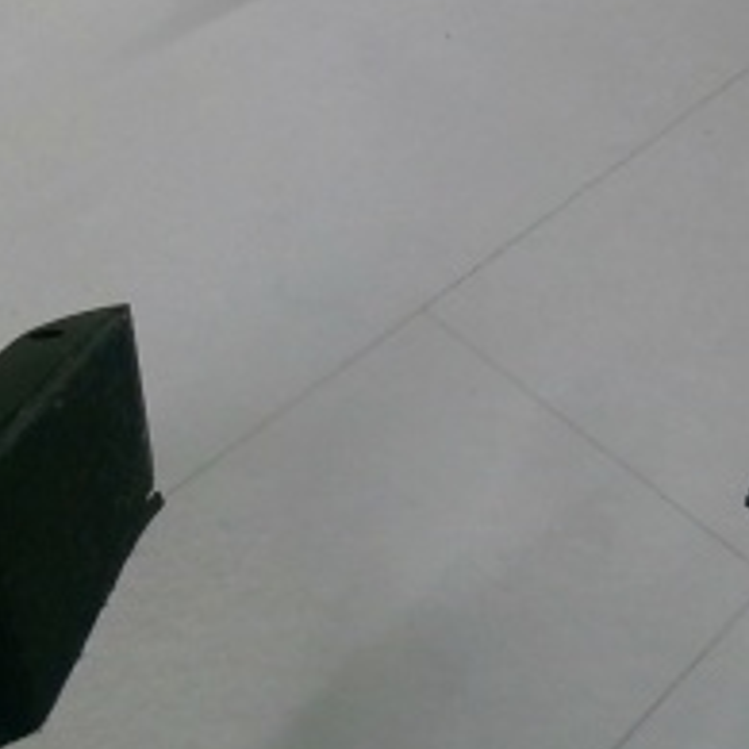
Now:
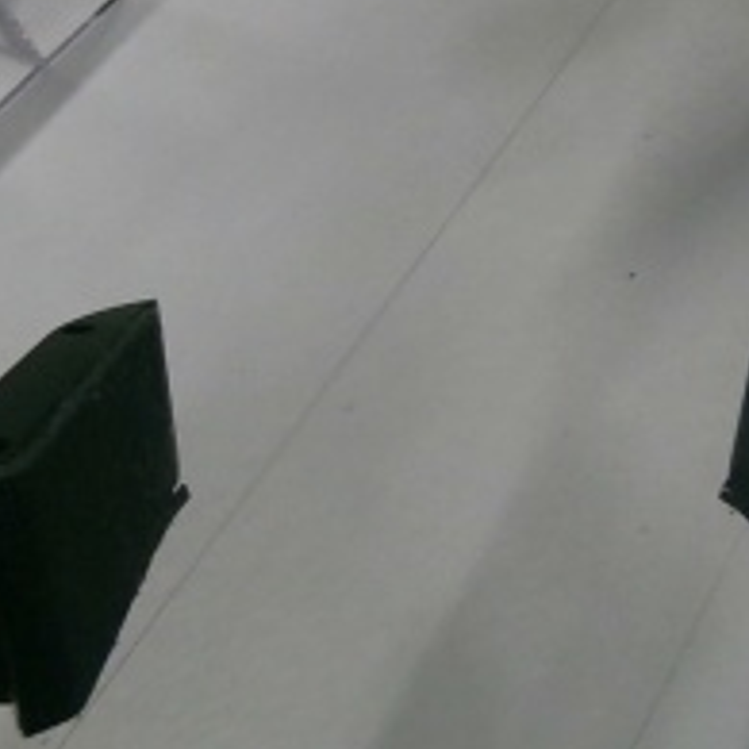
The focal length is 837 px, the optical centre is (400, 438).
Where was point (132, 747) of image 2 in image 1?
[495, 307]
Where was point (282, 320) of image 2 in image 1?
[646, 63]
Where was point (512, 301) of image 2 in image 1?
out of view
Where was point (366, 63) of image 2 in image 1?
out of view
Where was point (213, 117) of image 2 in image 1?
out of view
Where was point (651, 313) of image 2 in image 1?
out of view
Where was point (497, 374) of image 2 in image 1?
out of view
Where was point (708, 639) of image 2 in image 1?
out of view
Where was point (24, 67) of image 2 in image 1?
out of view
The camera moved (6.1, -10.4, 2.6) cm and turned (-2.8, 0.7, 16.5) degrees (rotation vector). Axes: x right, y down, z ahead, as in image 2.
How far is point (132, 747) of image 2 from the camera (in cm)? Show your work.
Same point in image 1: (495, 307)
Lens distortion: small
With the camera's turn undone = (495, 307) rotated by (2.8, -0.7, -16.5) degrees = (438, 245)
Shift in y = 245 − 747 = -502 px
Pixels from centre = 245 − 438 = -193 px
Depth = (focal length × move down − pixels from centre × move ahead) / shift = (837 × (-10.4) − (-193) × 2.6) / (-502) = (-8704.8 − (-501.8)) / (-502) = -8203 / (-502) = 16.3 cm
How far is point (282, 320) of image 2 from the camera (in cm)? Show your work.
Same point in image 1: (646, 63)
Lens distortion: small
With the camera's turn undone = (646, 63) rotated by (2.8, -0.7, -16.5) degrees = (516, -40)
Shift in y = -40 − 320 = -360 px
Pixels from centre = -40 − 438 = -478 px
Depth = (focal length × move down − pixels from centre × move ahead) / shift = (837 × (-10.4) − (-478) × 2.6) / (-360) = (-8704.8 − (-1242.8)) / (-360) = -7462 / (-360) = 20.7 cm
